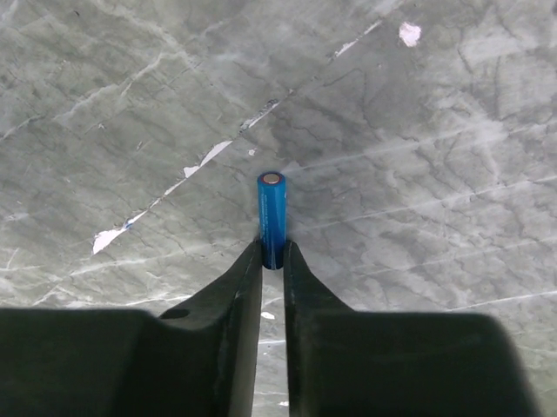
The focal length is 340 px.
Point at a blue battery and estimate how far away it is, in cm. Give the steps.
Location: (271, 182)
Edges: (259, 220), (285, 220)
Span in the image = 285 − 259 = 26 px
Actual span ≈ 1.0 cm
Depth = focal length × actual span / span in the image = 340 × 1.0 / 26 = 13.1 cm
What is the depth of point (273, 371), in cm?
21.7
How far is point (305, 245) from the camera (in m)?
0.15
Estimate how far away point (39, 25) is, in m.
0.10
